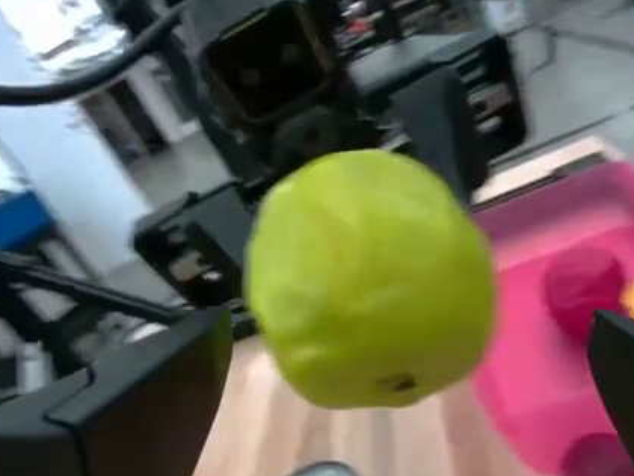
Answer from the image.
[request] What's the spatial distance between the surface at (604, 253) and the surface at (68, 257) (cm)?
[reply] About 329.0 centimeters apart.
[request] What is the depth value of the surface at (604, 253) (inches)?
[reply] Its depth is about 13.6 inches.
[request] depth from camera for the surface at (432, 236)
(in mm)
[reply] That's 111 millimeters.
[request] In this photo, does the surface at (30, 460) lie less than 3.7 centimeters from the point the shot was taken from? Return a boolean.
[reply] false
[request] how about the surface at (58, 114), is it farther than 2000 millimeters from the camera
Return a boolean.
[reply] true
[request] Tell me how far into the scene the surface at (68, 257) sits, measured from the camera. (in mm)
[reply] Roughly 3144 millimeters.
